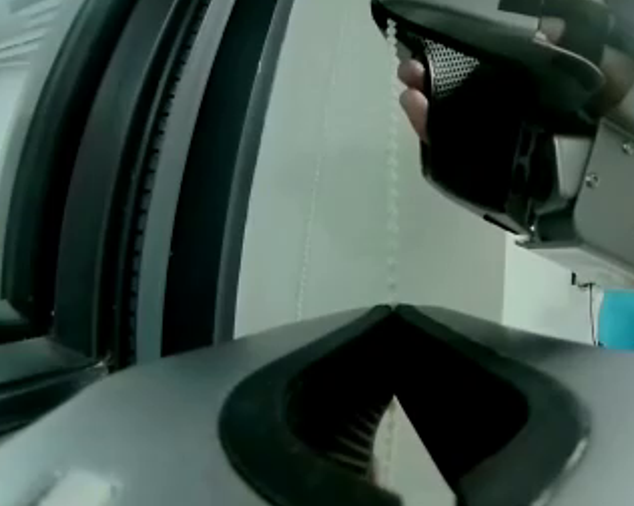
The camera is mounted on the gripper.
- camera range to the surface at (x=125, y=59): 21.2 centimetres
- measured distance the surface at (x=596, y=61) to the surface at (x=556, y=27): 2.0 centimetres
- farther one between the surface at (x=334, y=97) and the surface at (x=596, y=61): The surface at (x=334, y=97)
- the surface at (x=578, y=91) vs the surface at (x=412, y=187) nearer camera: The surface at (x=578, y=91)
